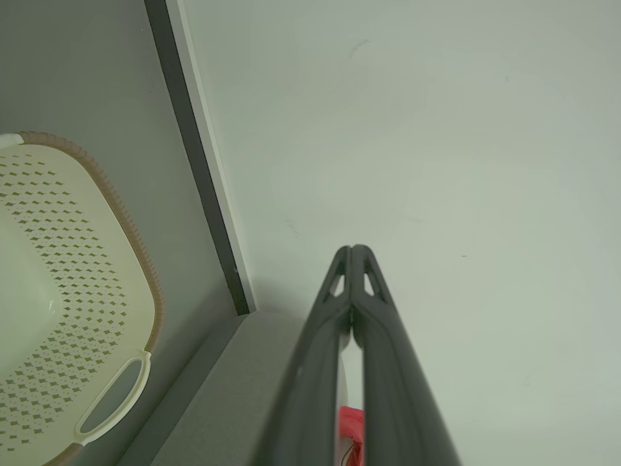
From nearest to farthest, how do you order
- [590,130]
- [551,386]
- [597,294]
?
[590,130] < [597,294] < [551,386]

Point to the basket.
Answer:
(30, 291)

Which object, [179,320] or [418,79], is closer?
[418,79]

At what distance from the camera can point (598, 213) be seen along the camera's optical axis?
1.109 feet

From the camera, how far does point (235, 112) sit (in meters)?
0.480

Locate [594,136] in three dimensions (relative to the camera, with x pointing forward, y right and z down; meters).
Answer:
(0.310, 0.313, -0.109)

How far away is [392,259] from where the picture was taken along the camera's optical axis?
48.5 centimetres

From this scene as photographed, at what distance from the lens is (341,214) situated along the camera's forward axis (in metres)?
0.486

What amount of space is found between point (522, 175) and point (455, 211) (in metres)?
0.092

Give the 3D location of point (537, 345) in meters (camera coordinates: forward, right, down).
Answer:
(0.445, 0.357, 0.178)

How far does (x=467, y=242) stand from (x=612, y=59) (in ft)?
0.838

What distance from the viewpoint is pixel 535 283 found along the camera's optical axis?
0.406 m

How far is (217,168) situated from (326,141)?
19.5 centimetres

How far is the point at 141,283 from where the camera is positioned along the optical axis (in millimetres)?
347

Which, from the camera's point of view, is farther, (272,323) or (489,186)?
(272,323)

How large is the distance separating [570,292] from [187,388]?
61.4 centimetres

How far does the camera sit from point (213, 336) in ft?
2.040

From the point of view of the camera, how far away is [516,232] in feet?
1.274
